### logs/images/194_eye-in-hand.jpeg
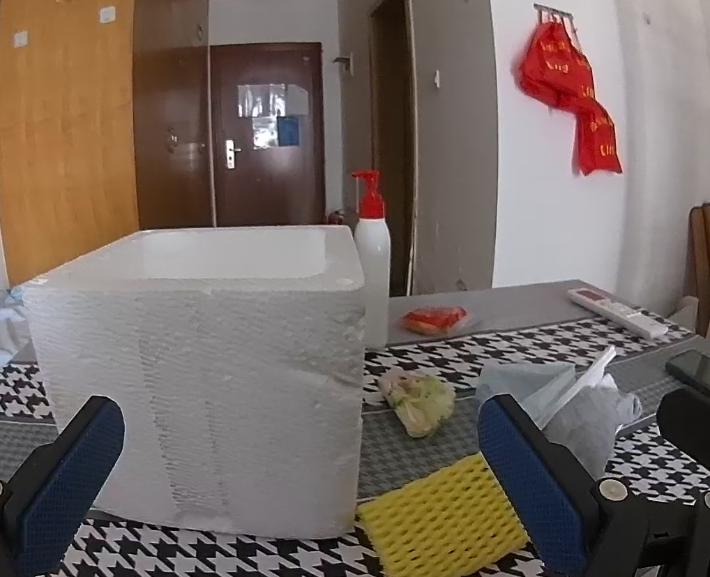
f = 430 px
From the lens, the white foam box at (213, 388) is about 0.19 m away.
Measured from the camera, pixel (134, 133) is 1.25 m away.
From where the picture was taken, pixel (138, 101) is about 1.27 m away.
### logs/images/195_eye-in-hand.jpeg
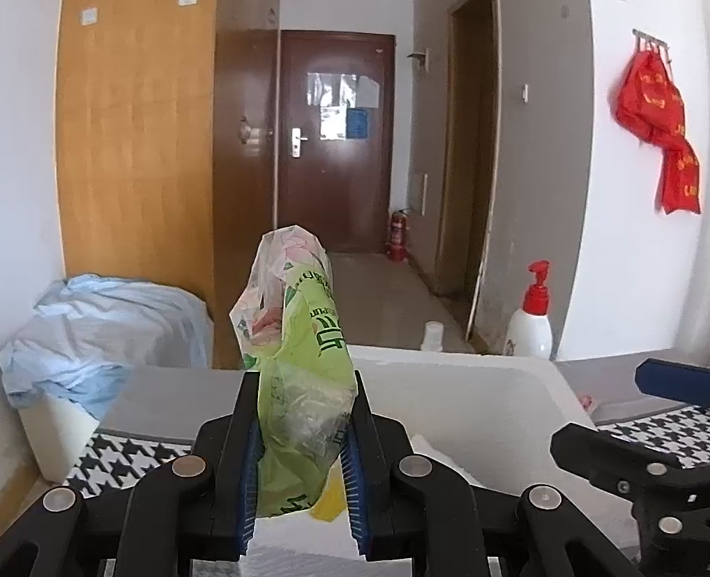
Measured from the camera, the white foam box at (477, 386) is 0.28 m away.
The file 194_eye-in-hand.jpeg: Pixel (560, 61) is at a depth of 1.26 m.
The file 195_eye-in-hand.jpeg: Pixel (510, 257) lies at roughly 1.94 m from the camera.
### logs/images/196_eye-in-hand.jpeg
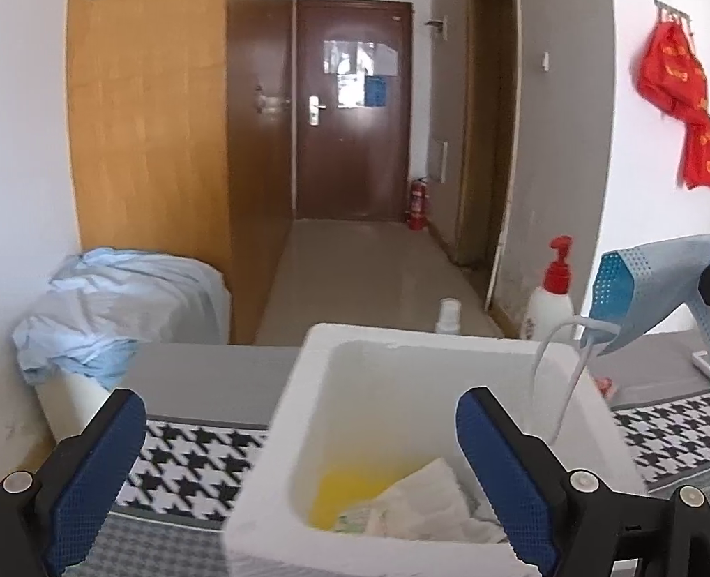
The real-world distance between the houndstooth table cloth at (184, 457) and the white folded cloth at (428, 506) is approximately 0.23 m.
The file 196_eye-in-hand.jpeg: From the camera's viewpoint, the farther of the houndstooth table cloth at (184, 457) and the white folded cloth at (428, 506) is the houndstooth table cloth.
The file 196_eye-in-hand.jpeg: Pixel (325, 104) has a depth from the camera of 3.50 m.
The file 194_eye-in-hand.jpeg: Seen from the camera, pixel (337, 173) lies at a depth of 3.91 m.
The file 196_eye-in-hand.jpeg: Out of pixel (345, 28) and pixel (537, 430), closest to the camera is pixel (537, 430).
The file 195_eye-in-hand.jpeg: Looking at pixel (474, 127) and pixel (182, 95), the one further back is pixel (474, 127).
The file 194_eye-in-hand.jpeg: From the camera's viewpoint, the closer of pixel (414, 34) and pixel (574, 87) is pixel (574, 87).
